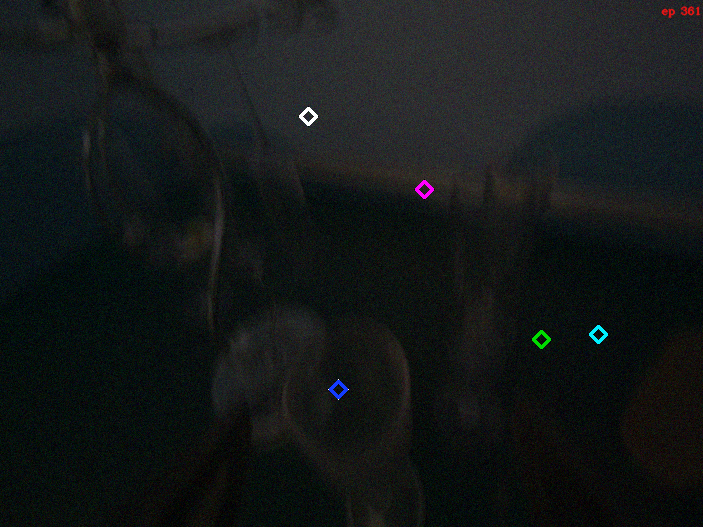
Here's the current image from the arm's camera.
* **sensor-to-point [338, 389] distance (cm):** 15
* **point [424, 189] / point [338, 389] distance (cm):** 40
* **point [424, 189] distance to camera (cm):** 49
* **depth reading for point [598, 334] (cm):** 33
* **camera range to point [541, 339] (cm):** 34
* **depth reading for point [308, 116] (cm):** 57
